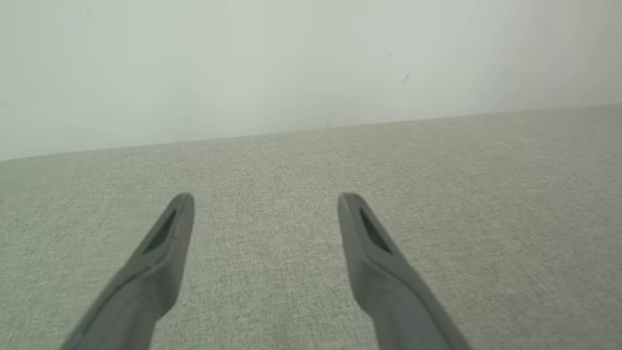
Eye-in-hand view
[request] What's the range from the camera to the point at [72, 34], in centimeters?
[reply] approx. 40 centimeters
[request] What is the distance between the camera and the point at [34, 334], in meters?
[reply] approx. 0.15 meters
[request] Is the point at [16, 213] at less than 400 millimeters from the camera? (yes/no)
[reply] yes
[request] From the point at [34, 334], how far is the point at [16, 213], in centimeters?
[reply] approx. 12 centimeters
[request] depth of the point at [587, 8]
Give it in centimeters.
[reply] approx. 59 centimeters
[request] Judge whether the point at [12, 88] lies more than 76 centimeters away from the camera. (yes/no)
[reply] no
